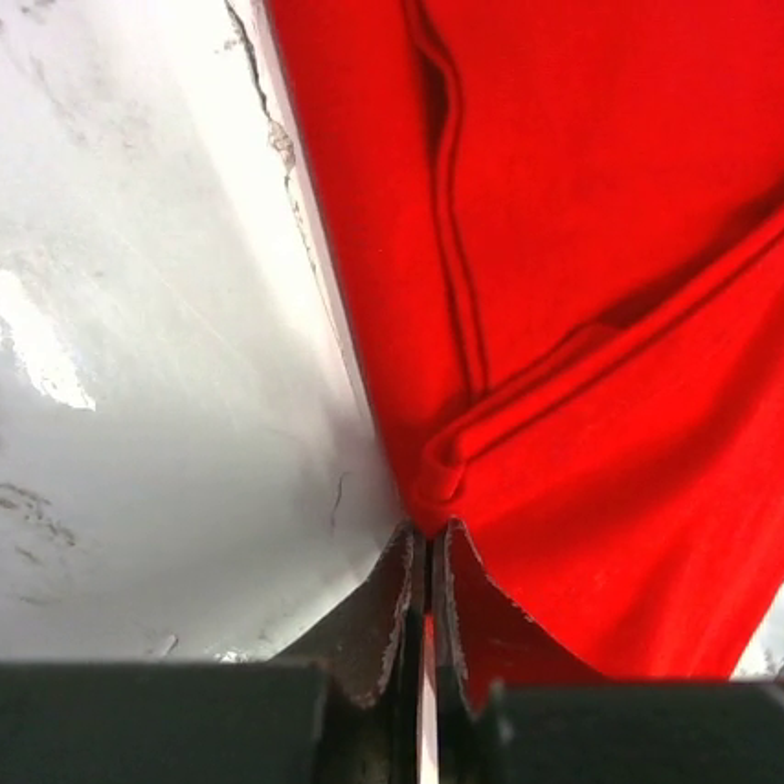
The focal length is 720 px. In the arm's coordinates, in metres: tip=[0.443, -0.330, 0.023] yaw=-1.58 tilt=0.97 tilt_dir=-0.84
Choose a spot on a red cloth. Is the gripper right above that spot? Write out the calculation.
Red cloth: at (599, 246)
Spot straight below the gripper: (398, 522)
Gap right in the picture ~ 0.059 m
Gap up in the picture ~ 0.057 m
Picture right, in the arm's axes = (cos(yaw), sin(yaw)) = (cos(-1.58), sin(-1.58)) = (-0.009, -1.000)
Picture up, in the arm's axes = (-sin(yaw), cos(yaw)) = (1.000, -0.009)
Move = gap right * picture right + gap up * picture up = 0.059 * (-0.009, -1.000) + 0.057 * (1.000, -0.009) = (0.056, -0.060) m
Target = tip + move = (0.443, -0.330) + (0.056, -0.060) = (0.499, -0.390) m
Distance to move = sqrt(0.056**2 + (-0.060)**2) = 0.082 m
Lined up (within 0.02 m)? 0.082 >= 0.02, so no
